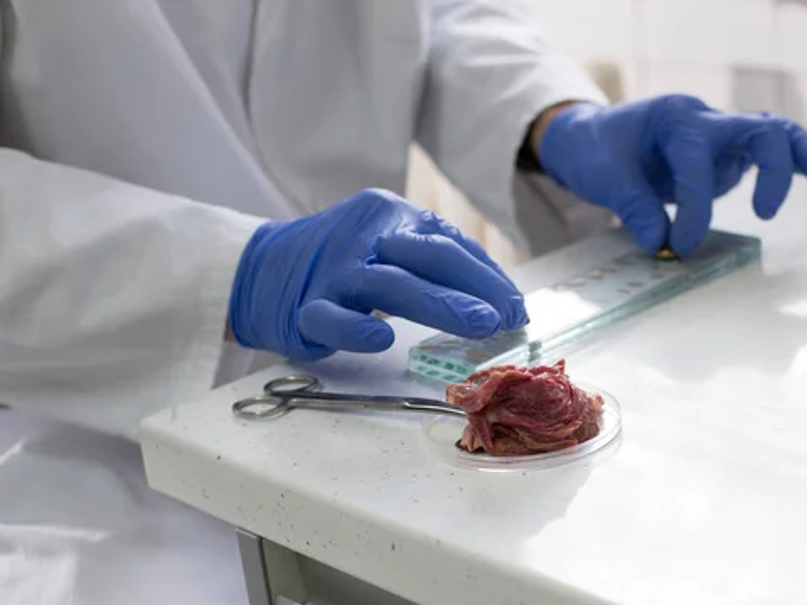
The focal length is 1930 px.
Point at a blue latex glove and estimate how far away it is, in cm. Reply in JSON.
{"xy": [361, 278], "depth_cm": 100.5}
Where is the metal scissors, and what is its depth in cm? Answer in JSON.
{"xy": [327, 401], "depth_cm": 96.5}
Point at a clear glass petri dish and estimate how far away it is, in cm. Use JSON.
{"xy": [467, 460], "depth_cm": 90.3}
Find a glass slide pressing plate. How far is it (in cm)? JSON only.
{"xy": [583, 309], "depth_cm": 105.4}
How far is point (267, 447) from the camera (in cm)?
93.3
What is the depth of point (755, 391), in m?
0.956
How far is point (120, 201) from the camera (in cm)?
109.7
